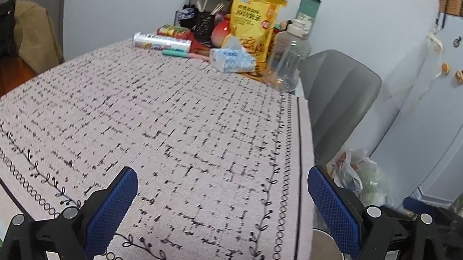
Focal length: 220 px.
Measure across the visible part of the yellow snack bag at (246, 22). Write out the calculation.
Physical size ≈ 17.2 cm
Edge pixels: (230, 16), (272, 31)
Apparent size = √((272 − 230)² + (31 − 16)²) = 45 px
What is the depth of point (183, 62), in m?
0.651
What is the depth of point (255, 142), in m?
0.419
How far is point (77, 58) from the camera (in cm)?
52.3
